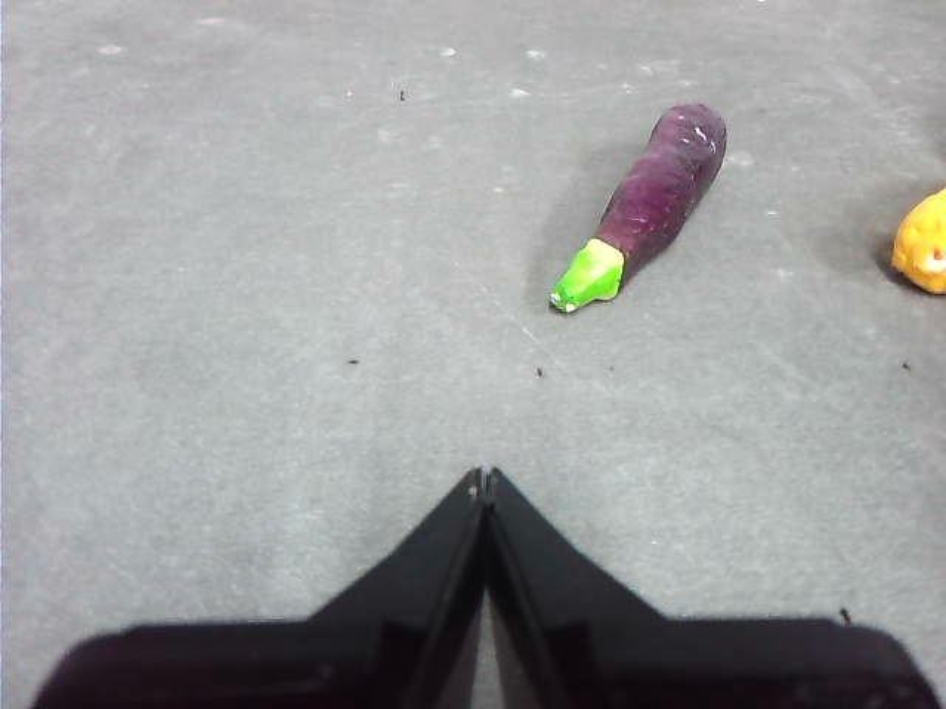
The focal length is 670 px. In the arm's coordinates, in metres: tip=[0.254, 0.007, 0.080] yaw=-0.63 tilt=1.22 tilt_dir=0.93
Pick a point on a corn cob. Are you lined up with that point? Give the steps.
Corn cob: at (923, 242)
Going straight down, the gripper lands at: (477, 663)
Gap right in the picture ~ 0.193 m
Gap up in the picture ~ 0.172 m
Picture right, in the arm's axes = (cos(yaw), sin(yaw)) = (cos(-0.63), sin(-0.63)) = (0.808, -0.589)
Picture up, in the arm's axes = (-sin(yaw), cos(yaw)) = (0.589, 0.808)
Move = gap right * picture right + gap up * picture up = 0.193 * (0.808, -0.589) + 0.172 * (0.589, 0.808) = (0.257, 0.025) m
New position = tip + move = (0.254, 0.007) + (0.257, 0.025) = (0.511, 0.032) m
Distance to move = sqrt(0.257**2 + 0.025**2) = 0.258 m
Lined up (within 0.02 m)? 0.258 >= 0.02, so no
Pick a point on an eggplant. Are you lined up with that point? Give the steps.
Eggplant: at (645, 201)
Going straight down, the gripper lands at: (477, 663)
Gap right in the picture ~ 0.073 m
Gap up in the picture ~ 0.188 m
Picture right, in the arm's axes = (cos(yaw), sin(yaw)) = (cos(-0.63), sin(-0.63)) = (0.808, -0.589)
Picture up, in the arm's axes = (-sin(yaw), cos(yaw)) = (0.589, 0.808)
Move = gap right * picture right + gap up * picture up = 0.073 * (0.808, -0.589) + 0.188 * (0.589, 0.808) = (0.170, 0.109) m
New position = tip + move = (0.254, 0.007) + (0.170, 0.109) = (0.424, 0.116) m
Distance to move = sqrt(0.170**2 + 0.109**2) = 0.202 m
Lined up (within 0.02 m)? 0.202 >= 0.02, so no
